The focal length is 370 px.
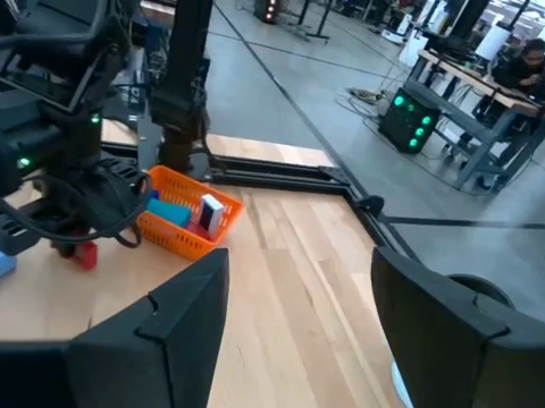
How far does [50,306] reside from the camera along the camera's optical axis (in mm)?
399

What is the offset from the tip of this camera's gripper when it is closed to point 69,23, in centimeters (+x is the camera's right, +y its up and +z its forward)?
(-18.0, 17.0, 19.5)

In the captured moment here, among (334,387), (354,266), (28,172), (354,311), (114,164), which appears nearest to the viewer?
(28,172)

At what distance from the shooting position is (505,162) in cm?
335.4

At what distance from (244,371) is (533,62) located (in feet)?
11.788

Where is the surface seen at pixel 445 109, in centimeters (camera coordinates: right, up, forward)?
(160.3, 87.9, 340.6)

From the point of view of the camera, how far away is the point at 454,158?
3.775 metres

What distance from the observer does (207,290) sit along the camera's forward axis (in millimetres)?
79

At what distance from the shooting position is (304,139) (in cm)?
306.2

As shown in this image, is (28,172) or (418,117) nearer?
(28,172)

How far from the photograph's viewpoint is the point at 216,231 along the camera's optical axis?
0.548 m

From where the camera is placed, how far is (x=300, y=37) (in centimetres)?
581.4

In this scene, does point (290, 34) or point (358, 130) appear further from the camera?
point (290, 34)

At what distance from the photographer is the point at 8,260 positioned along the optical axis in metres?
0.406

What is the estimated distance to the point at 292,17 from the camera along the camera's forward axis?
6.069m

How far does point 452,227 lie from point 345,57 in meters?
3.801

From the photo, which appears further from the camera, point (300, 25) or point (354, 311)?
point (300, 25)

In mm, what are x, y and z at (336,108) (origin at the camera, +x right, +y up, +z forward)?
(683, 1024, 3927)

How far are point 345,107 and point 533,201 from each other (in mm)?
2090

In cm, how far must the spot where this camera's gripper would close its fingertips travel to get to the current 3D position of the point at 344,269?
51.8

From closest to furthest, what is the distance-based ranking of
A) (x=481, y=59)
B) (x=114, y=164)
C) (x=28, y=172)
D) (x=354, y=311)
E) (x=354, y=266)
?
(x=28, y=172) → (x=114, y=164) → (x=354, y=311) → (x=354, y=266) → (x=481, y=59)

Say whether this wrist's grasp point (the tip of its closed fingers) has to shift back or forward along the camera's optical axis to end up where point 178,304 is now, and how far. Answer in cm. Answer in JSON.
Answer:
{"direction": "back", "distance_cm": 4.0}

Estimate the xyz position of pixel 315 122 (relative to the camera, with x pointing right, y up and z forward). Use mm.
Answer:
(395, 755, 3426)

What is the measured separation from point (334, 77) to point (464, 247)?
10.037 ft

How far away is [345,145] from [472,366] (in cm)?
328.7

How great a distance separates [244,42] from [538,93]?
3388 mm

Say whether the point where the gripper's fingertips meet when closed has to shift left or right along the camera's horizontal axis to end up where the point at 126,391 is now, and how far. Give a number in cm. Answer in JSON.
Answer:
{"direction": "left", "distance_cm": 2.8}
